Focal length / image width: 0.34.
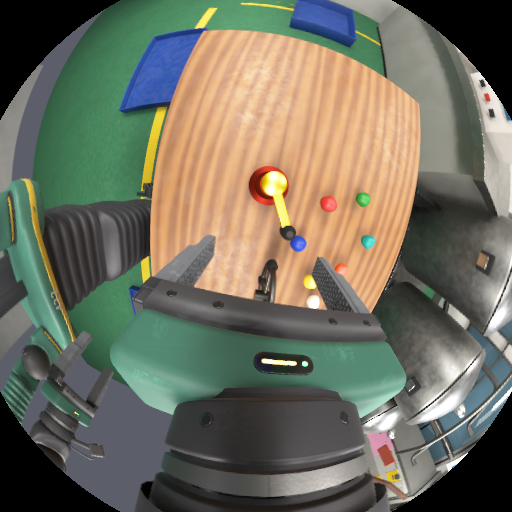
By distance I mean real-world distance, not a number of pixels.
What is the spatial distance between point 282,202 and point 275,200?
0.055ft

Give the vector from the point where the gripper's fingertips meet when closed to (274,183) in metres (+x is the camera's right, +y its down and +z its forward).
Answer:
(0.030, -0.157, 0.170)

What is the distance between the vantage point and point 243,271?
1.957ft

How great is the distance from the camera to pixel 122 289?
1601mm

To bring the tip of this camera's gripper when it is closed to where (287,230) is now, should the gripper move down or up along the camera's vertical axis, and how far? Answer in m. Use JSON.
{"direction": "up", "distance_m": 0.058}

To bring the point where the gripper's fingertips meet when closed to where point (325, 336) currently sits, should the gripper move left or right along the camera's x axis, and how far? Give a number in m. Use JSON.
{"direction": "right", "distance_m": 0.017}

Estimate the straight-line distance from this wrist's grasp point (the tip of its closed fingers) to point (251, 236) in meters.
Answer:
0.374

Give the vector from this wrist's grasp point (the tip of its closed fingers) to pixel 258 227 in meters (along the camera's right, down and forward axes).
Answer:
(-0.003, -0.090, 0.358)

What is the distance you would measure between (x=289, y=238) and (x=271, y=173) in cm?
15.3

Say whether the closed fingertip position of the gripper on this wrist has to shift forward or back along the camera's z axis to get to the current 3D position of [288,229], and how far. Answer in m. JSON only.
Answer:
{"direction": "forward", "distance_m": 0.206}

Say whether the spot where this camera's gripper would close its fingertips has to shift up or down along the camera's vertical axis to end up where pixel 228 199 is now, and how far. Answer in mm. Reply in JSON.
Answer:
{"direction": "up", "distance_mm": 173}

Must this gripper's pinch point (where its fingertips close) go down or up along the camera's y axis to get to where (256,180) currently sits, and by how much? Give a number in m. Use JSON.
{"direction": "up", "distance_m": 0.213}

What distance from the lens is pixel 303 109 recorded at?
1.320 ft

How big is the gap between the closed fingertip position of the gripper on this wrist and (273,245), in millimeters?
384

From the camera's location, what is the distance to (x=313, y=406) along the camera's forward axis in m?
0.027

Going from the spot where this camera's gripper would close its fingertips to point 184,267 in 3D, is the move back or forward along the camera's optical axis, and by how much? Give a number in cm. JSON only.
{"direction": "back", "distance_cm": 7.7}

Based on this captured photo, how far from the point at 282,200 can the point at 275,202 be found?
0.055 feet

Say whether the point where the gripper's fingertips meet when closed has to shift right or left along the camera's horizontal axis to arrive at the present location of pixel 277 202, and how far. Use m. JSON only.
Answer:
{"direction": "right", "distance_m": 0.039}

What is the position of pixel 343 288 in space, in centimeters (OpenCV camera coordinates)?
(6.8, 2.5, 12.2)

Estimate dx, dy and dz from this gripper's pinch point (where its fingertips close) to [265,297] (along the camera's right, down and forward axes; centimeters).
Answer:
(1.5, 11.2, 27.9)
